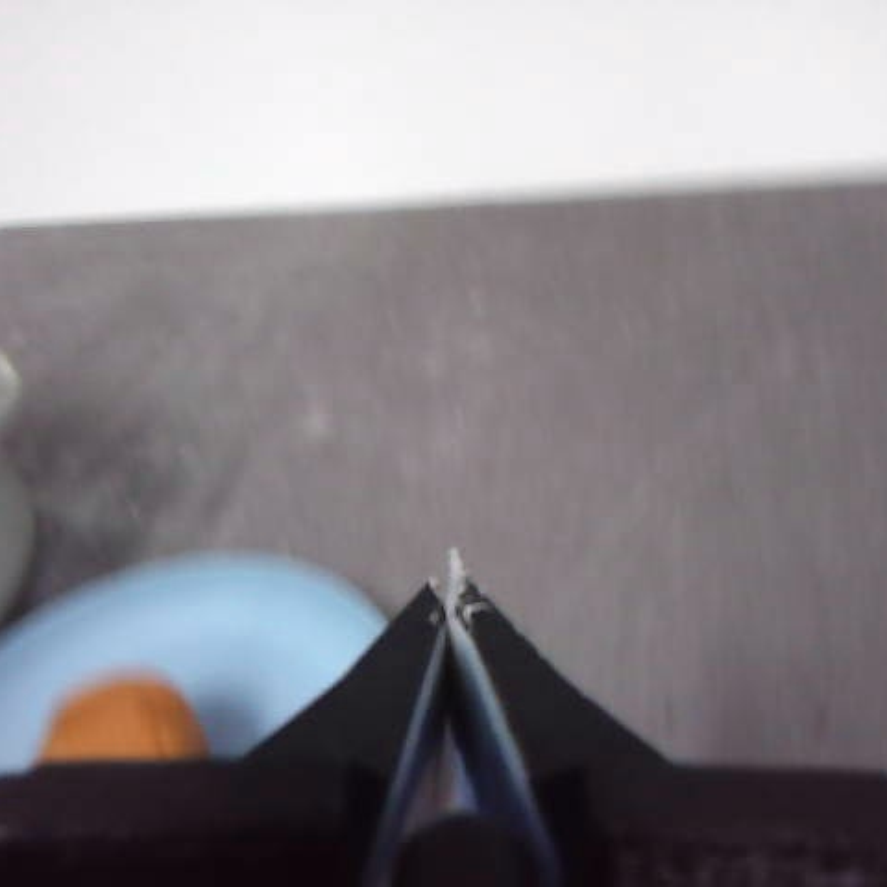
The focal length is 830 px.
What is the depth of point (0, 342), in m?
0.62
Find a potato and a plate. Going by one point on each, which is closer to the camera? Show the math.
Potato: pixel (124, 723), depth ≈ 26.8 cm
Plate: pixel (217, 619), depth ≈ 36.5 cm
Depths: 26.8 < 36.5
Closer: potato
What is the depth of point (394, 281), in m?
0.63
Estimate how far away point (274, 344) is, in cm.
57.3
